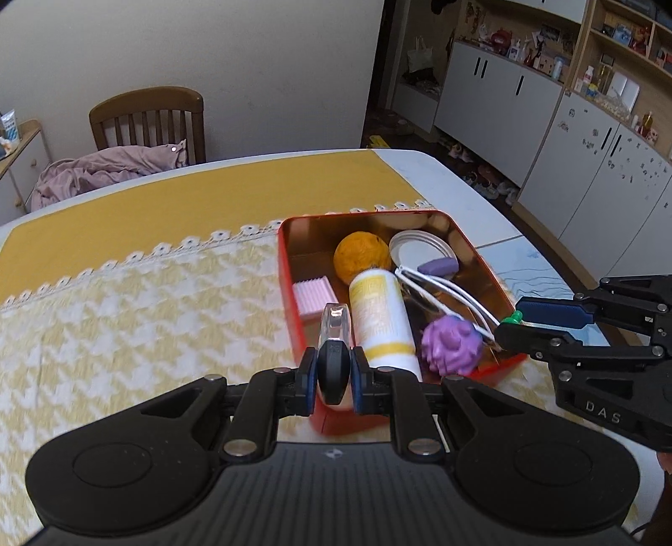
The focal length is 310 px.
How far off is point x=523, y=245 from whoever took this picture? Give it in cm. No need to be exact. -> About 42 cm from the camera.
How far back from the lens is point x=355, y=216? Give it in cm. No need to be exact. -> About 31 cm from the camera.
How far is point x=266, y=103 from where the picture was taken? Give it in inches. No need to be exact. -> It's roughly 40 in from the lens.
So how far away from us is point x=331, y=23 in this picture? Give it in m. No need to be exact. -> Roughly 0.86 m from the viewpoint.
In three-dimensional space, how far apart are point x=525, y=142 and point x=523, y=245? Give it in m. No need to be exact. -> Somewhere around 1.78 m.
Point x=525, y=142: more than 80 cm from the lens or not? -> yes
